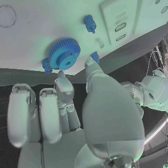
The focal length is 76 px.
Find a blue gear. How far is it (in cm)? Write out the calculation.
Position in the image: (65, 55)
Endpoints: (55, 69), (72, 38)
Apparent span = sqrt((72 - 55)^2 + (69 - 38)^2) = 35 px
Actual span ≈ 5.7 cm
Depth = focal length * actual span / apparent span = 76 * 5.7 / 35 = 12.4 cm
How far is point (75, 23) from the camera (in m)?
0.10
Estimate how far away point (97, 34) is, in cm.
13.7
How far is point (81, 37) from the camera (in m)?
0.13
